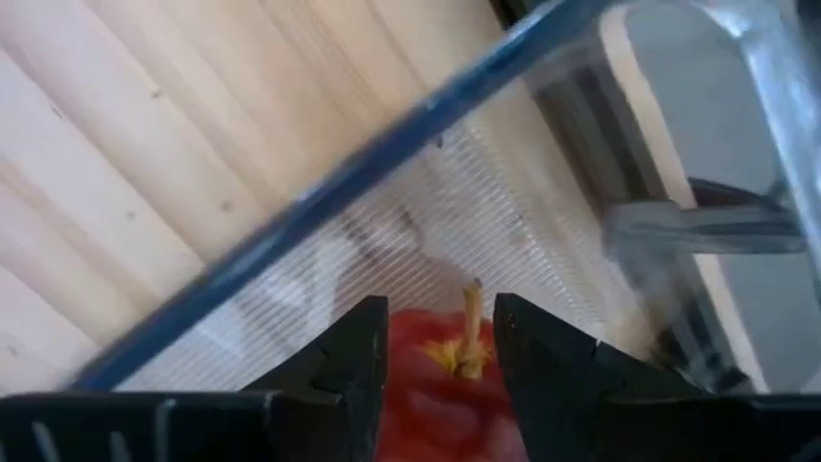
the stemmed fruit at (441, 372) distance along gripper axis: 15 millimetres
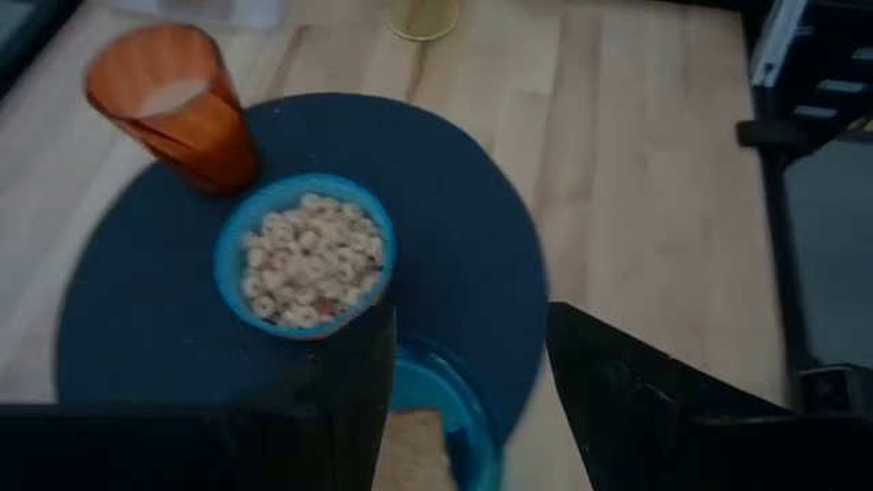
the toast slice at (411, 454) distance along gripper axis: 130 millimetres
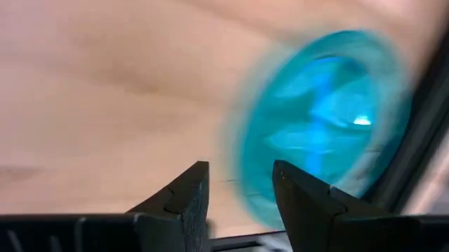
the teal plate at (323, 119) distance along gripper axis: 70 millimetres
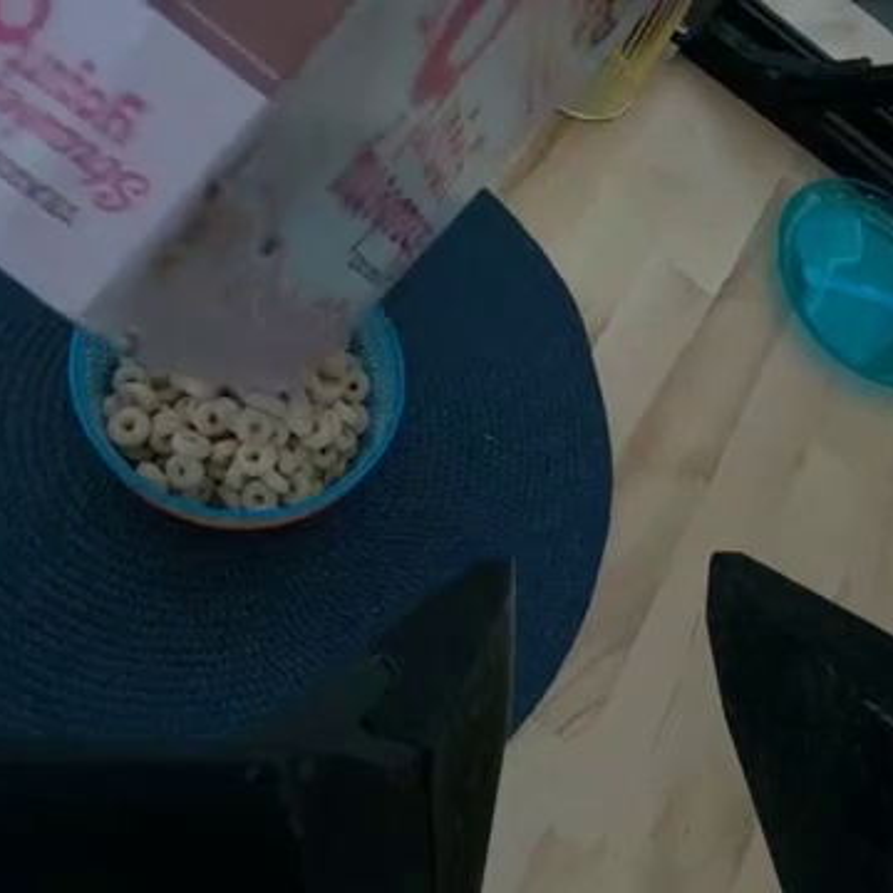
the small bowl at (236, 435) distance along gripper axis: 186 millimetres
